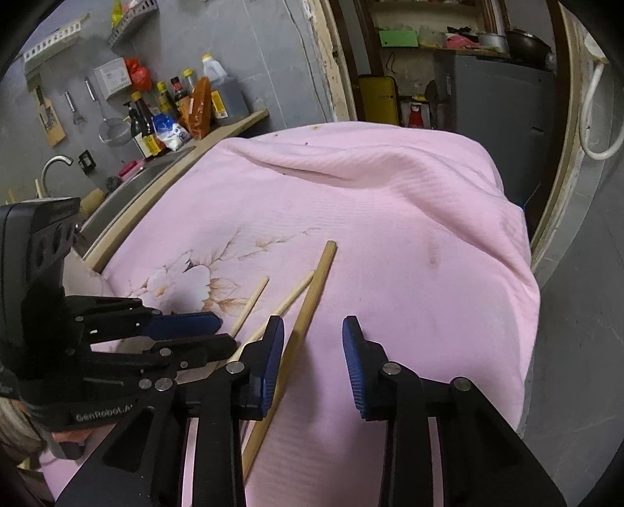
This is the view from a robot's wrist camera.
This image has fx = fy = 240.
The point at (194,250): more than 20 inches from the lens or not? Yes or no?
No.
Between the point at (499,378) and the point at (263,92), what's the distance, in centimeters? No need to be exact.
Best guess: 80 centimeters.
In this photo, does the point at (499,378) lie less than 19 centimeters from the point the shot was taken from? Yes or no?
Yes.
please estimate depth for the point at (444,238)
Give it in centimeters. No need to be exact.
15 centimeters.
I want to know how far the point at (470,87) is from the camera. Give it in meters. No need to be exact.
I'd say 0.56 meters.
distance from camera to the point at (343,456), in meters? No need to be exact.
0.09 meters from the camera.
